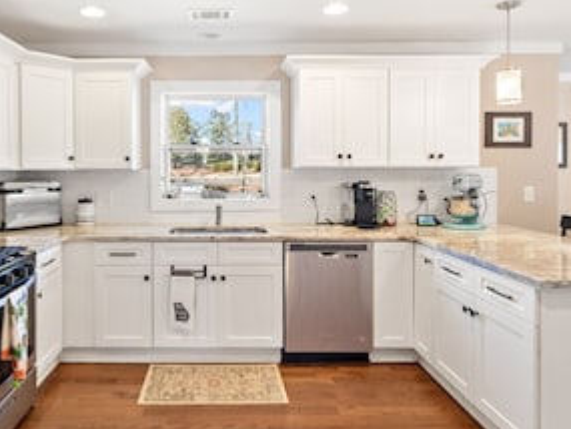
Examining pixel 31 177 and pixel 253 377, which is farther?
pixel 31 177

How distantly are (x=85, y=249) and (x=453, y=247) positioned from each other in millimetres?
2393

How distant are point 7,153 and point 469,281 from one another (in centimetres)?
301

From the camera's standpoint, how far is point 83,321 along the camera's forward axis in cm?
353

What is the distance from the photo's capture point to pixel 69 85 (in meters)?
3.75

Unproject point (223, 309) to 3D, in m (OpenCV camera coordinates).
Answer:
(-0.46, 0.65, 3.65)

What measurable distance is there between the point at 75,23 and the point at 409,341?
3272 mm

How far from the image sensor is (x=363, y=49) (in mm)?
4374

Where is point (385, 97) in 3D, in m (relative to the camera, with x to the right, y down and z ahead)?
(0.74, -0.91, 4.10)

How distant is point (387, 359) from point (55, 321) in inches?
91.3

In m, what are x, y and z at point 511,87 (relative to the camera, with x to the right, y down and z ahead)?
(1.29, -0.75, 3.20)

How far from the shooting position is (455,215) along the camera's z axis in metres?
4.23

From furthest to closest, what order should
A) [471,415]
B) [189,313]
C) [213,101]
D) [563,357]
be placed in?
[213,101]
[189,313]
[471,415]
[563,357]

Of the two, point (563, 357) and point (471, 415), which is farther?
point (471, 415)

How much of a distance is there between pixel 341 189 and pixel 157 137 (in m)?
1.60

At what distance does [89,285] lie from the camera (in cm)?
353

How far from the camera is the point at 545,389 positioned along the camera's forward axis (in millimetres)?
2378

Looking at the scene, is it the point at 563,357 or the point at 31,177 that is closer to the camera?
the point at 563,357

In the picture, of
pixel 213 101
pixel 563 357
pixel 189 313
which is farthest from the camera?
pixel 213 101

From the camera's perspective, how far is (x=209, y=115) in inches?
169

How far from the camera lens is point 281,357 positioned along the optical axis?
3.78 m

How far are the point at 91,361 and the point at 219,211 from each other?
4.85ft

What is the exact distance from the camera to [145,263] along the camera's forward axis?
3.56 m
